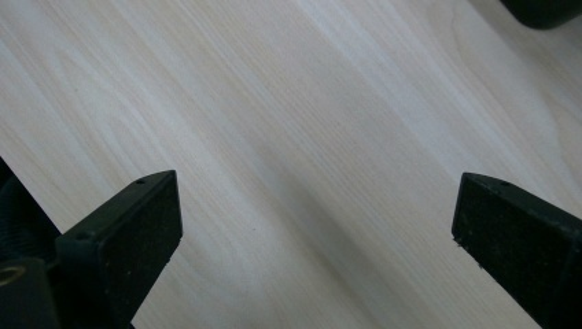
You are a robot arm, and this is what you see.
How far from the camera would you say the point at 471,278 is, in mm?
168
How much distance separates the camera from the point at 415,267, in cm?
16.9
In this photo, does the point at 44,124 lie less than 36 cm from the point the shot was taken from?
yep
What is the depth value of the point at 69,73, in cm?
17.8
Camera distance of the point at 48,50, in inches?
7.1
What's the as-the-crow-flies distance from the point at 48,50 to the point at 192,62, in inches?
3.5
